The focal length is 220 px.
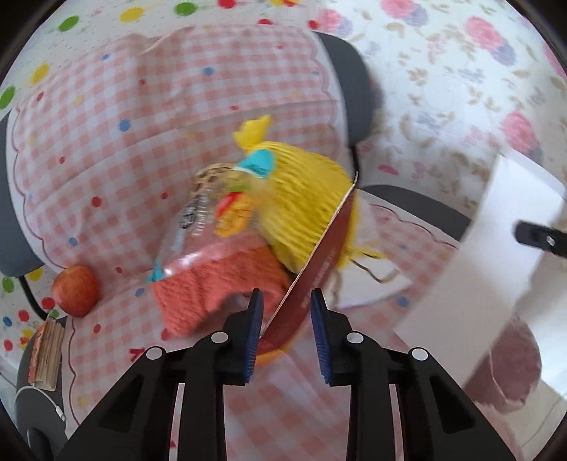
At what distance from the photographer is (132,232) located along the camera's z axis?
236mm

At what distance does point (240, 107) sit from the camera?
0.866 ft

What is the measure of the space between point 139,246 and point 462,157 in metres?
0.728

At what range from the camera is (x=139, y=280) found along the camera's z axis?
24.9 cm

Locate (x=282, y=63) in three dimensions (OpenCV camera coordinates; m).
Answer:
(-0.005, -0.294, 0.272)

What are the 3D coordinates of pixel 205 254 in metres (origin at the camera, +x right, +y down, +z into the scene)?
(-0.066, 0.010, 0.169)

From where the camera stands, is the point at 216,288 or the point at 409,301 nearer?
the point at 216,288

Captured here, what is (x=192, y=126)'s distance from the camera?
9.18 inches

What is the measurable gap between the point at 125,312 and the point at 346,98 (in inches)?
19.67

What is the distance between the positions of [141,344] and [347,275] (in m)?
0.228

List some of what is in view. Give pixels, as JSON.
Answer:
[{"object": "white sheet", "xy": [496, 255]}, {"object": "red apple", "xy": [76, 290]}, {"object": "red card box", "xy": [312, 280]}, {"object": "orange net", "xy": [208, 290]}, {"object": "small book", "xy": [48, 350]}, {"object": "clear printed wrapper", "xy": [202, 220]}]

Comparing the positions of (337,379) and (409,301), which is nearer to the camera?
(337,379)

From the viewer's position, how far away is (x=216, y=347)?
0.070 metres

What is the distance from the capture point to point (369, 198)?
1.280ft

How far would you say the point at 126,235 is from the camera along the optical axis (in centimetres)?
23.4

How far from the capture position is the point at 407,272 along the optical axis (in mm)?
234

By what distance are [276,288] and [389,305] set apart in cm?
11.9

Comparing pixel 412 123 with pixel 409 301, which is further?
pixel 412 123
